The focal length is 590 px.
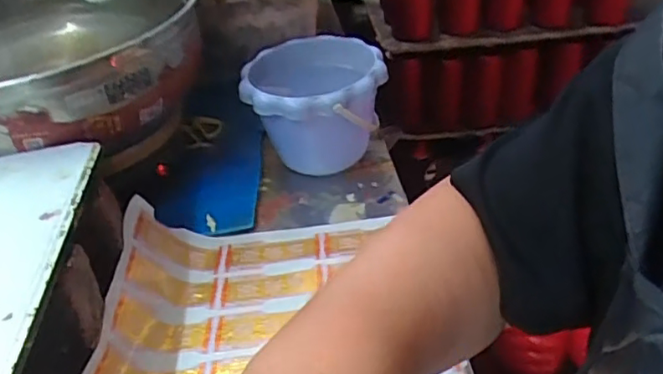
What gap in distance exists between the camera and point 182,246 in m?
0.572

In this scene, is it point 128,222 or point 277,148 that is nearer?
point 128,222

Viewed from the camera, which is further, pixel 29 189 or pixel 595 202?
pixel 29 189

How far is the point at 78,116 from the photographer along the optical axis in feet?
1.676

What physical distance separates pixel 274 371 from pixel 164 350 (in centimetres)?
31.1

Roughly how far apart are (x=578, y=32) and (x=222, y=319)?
1.043 metres

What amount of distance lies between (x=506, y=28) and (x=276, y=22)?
0.621m

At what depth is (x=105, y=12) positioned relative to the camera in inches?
26.85

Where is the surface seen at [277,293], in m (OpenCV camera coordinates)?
(-0.049, 0.096, 0.532)

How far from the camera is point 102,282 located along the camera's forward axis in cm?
45.8

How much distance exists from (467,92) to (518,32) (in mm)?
160

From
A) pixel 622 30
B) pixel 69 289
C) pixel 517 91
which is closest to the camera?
pixel 69 289

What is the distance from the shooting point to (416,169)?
4.950 feet

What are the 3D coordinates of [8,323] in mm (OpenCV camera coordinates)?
(-192, 81, 352)

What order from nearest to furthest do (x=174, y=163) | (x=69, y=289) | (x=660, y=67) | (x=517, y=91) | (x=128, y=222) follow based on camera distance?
(x=660, y=67) < (x=69, y=289) < (x=128, y=222) < (x=174, y=163) < (x=517, y=91)

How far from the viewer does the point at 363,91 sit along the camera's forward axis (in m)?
0.612

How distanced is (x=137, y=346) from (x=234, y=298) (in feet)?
0.305

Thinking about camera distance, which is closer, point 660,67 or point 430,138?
point 660,67

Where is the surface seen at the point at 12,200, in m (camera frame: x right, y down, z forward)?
(-0.242, 0.010, 0.447)

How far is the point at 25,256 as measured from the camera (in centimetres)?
39.8

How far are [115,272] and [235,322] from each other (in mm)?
108

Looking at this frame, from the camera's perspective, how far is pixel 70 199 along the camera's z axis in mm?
438

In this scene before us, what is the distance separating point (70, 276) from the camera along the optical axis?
0.404 metres
